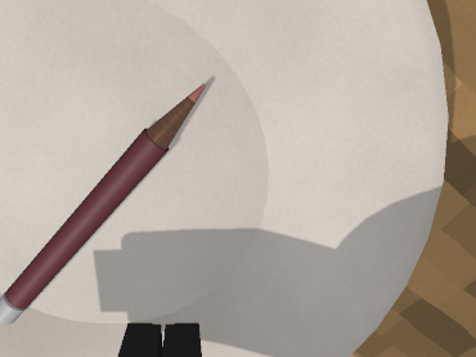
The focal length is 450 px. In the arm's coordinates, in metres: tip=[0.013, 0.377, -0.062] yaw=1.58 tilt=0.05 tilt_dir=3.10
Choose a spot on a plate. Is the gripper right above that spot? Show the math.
Plate: at (205, 237)
Spot straight below the gripper: (170, 284)
Offset right in the image ≈ 0.010 m
Offset up in the image ≈ 0.016 m
Image right, in the arm's axes = (cos(yaw), sin(yaw)) = (cos(1.58), sin(1.58)) = (-0.009, 1.000)
Image up, in the arm's axes = (-sin(yaw), cos(yaw)) = (-1.000, -0.009)
Move = offset right · image right + offset up · image up = 0.010 · (-0.009, 1.000) + 0.016 · (-1.000, -0.009) = (-0.016, 0.010) m
New position = tip + move = (0.013, 0.377) + (-0.016, 0.010) = (-0.003, 0.387) m
Length of the move = √((-0.016)² + 0.010²) = 0.019 m
Lined up (within 0.02 m)? 0.019 < 0.02, so yes
